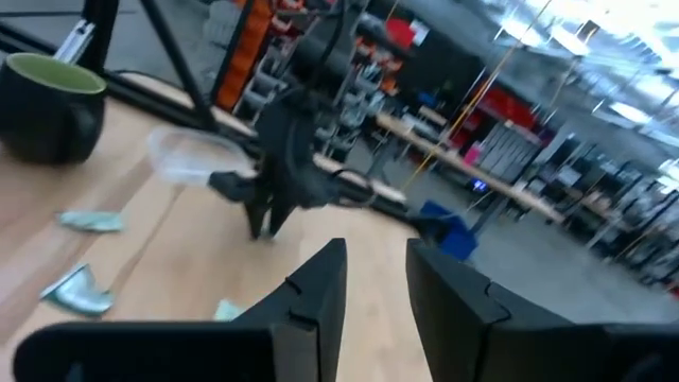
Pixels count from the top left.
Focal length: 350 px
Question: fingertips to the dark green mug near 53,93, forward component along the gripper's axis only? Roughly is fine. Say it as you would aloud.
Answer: Eleven inches

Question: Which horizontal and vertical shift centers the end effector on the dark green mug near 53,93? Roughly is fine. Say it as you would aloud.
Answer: Left twelve inches; up one inch

